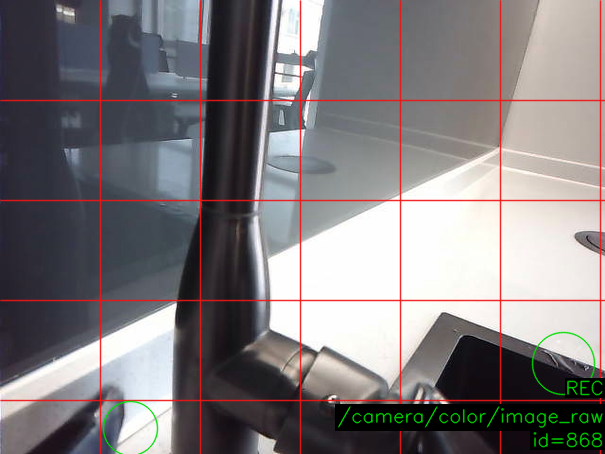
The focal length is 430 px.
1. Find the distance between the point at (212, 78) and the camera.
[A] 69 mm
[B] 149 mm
B
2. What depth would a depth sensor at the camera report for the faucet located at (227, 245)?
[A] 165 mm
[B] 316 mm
A
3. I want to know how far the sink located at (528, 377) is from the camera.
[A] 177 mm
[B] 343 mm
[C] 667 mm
B
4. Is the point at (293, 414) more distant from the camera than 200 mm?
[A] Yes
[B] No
B
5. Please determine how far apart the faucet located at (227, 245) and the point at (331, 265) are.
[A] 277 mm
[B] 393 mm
A
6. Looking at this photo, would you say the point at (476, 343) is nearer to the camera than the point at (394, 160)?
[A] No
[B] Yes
B
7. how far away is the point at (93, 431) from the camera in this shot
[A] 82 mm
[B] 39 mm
A
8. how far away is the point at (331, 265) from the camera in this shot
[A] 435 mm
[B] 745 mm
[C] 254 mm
A
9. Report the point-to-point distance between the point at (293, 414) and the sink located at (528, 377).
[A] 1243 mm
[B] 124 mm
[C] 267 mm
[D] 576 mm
C
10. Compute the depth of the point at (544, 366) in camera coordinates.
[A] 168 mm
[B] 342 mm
B
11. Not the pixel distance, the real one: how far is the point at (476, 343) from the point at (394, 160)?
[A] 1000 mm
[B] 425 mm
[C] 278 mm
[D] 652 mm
C
